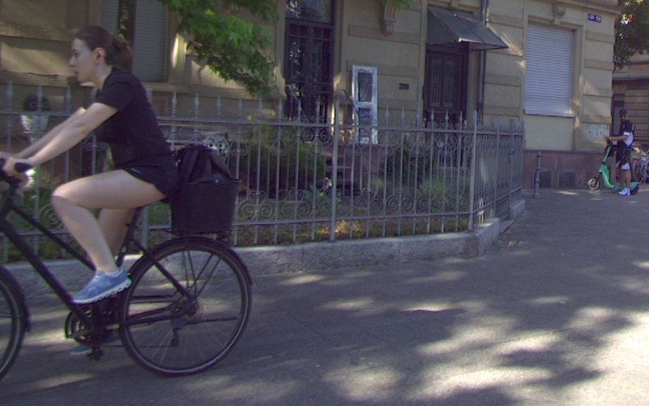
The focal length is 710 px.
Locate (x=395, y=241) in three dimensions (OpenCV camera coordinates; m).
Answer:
(0.68, 0.35, 6.74)

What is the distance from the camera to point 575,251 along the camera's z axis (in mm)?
7713

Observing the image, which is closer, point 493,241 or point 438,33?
point 493,241

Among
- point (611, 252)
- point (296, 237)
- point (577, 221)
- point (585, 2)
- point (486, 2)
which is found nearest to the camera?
point (296, 237)

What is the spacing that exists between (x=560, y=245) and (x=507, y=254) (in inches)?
41.1

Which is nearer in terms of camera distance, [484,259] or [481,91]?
[484,259]

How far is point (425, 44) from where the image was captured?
13.8 m

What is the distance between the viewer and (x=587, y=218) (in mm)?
10340

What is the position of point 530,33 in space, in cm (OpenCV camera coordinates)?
(456, -361, 1518)

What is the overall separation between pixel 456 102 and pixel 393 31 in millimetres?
2206

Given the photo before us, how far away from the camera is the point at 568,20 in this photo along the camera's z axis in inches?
607

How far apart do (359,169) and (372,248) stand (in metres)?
6.63

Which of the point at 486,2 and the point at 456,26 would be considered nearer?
the point at 456,26

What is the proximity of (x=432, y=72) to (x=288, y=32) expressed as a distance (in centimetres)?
327

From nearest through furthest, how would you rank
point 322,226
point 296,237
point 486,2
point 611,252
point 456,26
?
point 296,237 < point 322,226 < point 611,252 < point 456,26 < point 486,2

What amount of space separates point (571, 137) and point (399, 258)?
10540mm

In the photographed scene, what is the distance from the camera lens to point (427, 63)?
1421 centimetres

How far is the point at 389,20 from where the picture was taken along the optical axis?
13.3 metres

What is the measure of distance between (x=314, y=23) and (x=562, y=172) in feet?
21.9

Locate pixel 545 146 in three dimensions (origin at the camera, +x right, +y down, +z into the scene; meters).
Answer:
(4.98, -1.21, 15.53)

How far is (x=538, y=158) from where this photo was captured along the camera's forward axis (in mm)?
15051

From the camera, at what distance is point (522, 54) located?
1481 centimetres

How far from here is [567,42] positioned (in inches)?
618
